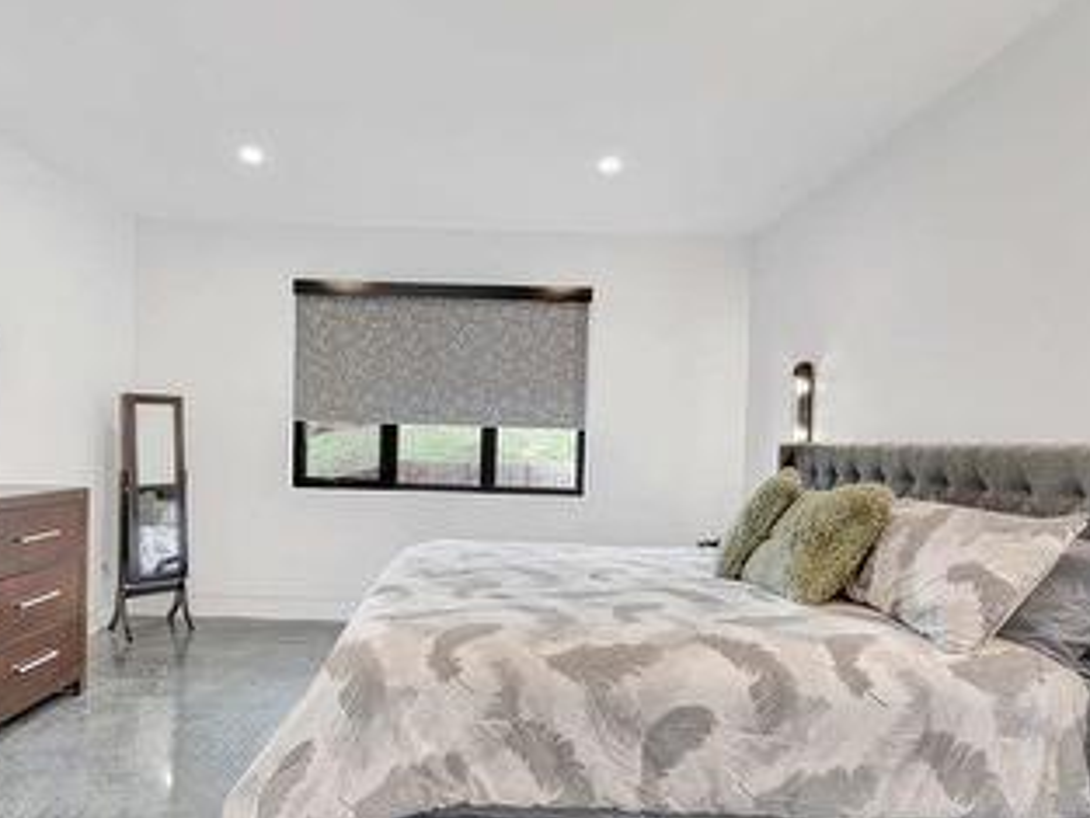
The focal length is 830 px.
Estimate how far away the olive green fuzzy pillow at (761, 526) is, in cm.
289.3
